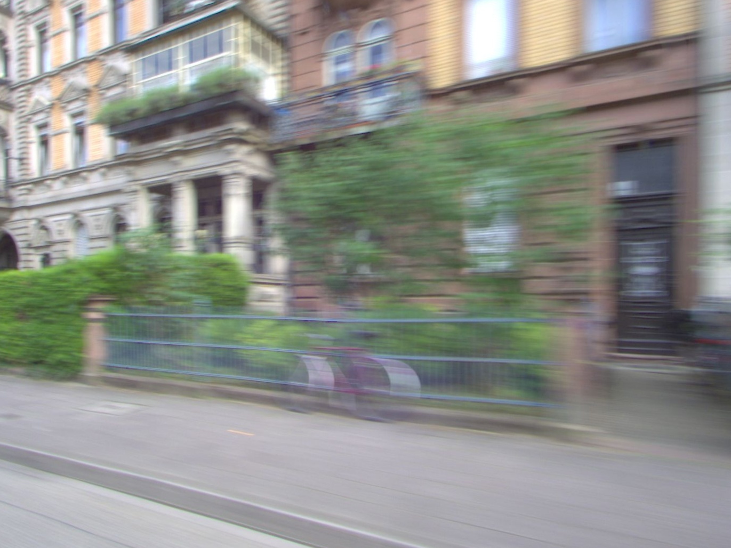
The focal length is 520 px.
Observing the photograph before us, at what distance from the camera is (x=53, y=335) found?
344 inches

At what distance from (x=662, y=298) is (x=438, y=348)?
5.74m

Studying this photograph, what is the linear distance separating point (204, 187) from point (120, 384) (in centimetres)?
839

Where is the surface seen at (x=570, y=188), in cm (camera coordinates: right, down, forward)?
(238, -95, 649)

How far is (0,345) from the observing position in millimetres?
9619

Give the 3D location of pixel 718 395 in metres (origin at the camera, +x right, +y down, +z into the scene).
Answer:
(4.32, 1.45, 6.88)

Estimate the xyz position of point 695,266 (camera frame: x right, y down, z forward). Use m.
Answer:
(5.86, -0.11, 10.08)

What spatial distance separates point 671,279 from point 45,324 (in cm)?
1156

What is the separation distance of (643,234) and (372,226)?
5740mm

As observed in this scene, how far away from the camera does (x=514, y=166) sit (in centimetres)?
583

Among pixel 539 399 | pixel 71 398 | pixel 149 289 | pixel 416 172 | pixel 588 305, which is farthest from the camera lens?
pixel 149 289

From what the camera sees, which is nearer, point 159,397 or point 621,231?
point 159,397

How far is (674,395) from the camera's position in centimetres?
742

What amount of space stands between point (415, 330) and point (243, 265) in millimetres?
6403

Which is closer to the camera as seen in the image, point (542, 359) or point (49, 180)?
point (542, 359)

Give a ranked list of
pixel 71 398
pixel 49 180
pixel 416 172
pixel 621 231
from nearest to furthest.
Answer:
pixel 416 172
pixel 71 398
pixel 621 231
pixel 49 180

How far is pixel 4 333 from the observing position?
9.54 meters

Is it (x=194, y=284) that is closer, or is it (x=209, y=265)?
(x=194, y=284)

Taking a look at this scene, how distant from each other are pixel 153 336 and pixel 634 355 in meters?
8.99

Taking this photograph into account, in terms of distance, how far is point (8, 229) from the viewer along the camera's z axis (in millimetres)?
19922

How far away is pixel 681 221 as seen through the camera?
409 inches

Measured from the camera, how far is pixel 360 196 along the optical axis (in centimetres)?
819

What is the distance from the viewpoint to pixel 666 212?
1052 cm
